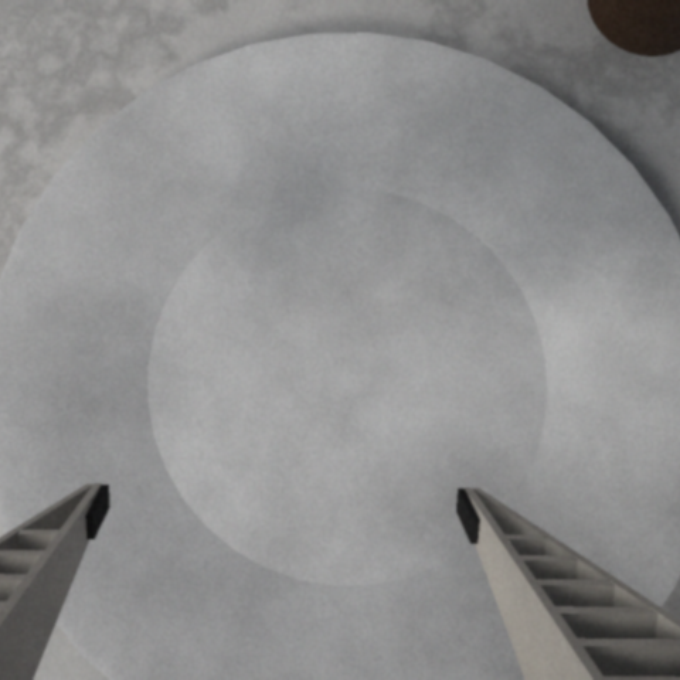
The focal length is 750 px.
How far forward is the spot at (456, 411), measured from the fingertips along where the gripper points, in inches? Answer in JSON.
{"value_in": 3.5}
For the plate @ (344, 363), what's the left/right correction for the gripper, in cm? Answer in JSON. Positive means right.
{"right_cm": 2.1}
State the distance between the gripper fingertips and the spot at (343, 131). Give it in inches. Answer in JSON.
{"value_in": 5.9}
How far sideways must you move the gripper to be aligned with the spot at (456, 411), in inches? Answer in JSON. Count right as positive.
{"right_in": 2.3}
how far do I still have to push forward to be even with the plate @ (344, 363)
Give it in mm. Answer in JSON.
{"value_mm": 95}
